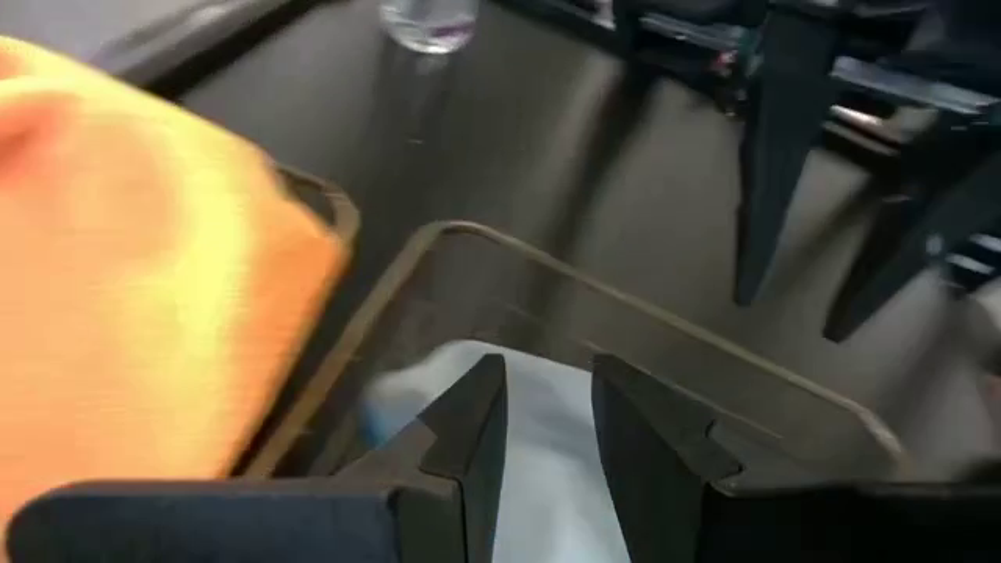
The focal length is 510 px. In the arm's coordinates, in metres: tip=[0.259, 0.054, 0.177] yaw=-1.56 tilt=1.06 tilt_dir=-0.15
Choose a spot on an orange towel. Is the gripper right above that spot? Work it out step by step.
Orange towel: at (172, 266)
Where the gripper would land: (424, 557)
Offset right in the picture ~ -0.085 m
Offset up in the picture ~ 0.020 m
Picture right, in the arm's axes = (cos(yaw), sin(yaw)) = (cos(-1.56), sin(-1.56)) = (0.011, -1.000)
Picture up, in the arm's axes = (-sin(yaw), cos(yaw)) = (1.000, 0.011)
Move = offset right * picture right + offset up * picture up = -0.085 * (0.011, -1.000) + 0.020 * (1.000, 0.011) = (0.019, 0.085) m
New position = tip + move = (0.259, 0.054) + (0.019, 0.085) = (0.278, 0.139) m
Length of the move = sqrt(0.019**2 + 0.085**2) = 0.087 m
Lined up (within 0.02 m)? 0.087 >= 0.02, so no
